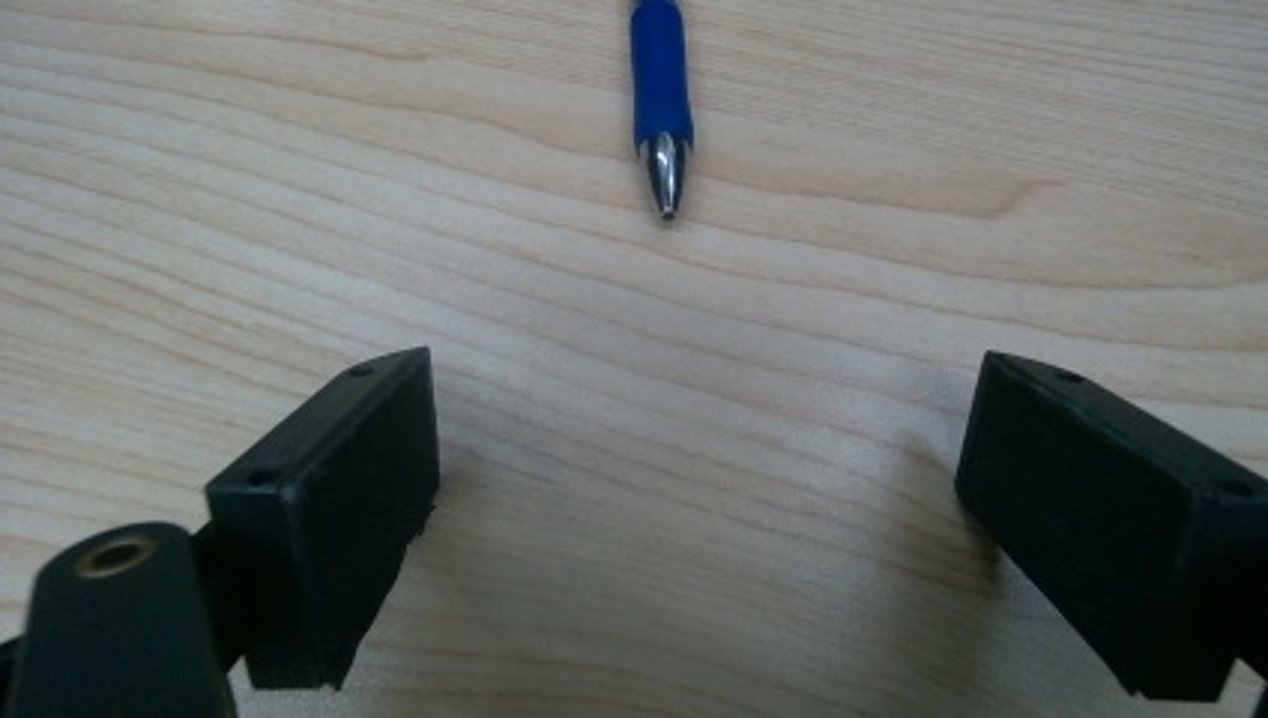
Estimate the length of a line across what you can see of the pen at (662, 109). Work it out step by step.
True span ≈ 1.0 cm
Opposite edges: (634, 111), (687, 109)
Apparent span = √((687 − 634)² + (111 − 109)²) = 53 px
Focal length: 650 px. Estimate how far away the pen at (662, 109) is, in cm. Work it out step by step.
Depth = focal length × true span ÷ apparent span = 650 × 1.0 ÷ 53 = 12.3 cm
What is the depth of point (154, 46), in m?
0.150
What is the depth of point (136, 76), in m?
0.145
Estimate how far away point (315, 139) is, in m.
0.135
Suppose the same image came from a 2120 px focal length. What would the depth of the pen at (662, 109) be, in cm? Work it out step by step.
Depth = focal length × true span ÷ apparent span = 2120 × 1.0 ÷ 53 = 40.0 cm
